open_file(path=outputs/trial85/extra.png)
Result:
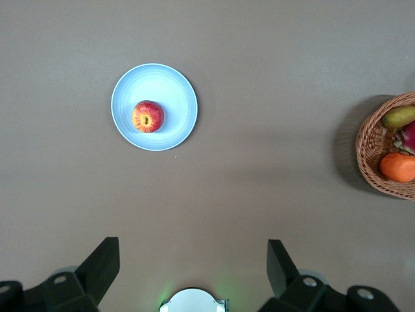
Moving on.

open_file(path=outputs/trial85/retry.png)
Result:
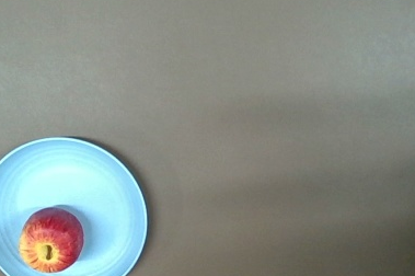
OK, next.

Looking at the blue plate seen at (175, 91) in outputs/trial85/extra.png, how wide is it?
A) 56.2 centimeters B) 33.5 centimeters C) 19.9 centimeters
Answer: C) 19.9 centimeters
